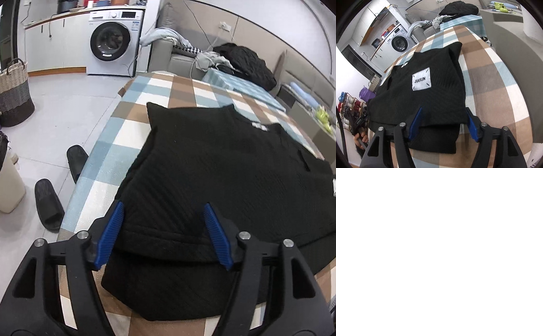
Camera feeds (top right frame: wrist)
**The sweater at [426, 90] is how far from the camera? [centimetres]**
16.0 centimetres

**What's the difference between how far the spot at [469, 24] is and how far the checked table at [484, 72] is from the camera? [centimetres]**
52.1 centimetres

**Find the depth of the spot at [395, 86]. [centimetres]**
24.8 centimetres

**Compare the spot at [487, 51] with the spot at [495, 99]: which one is closer to the camera?**
the spot at [495, 99]

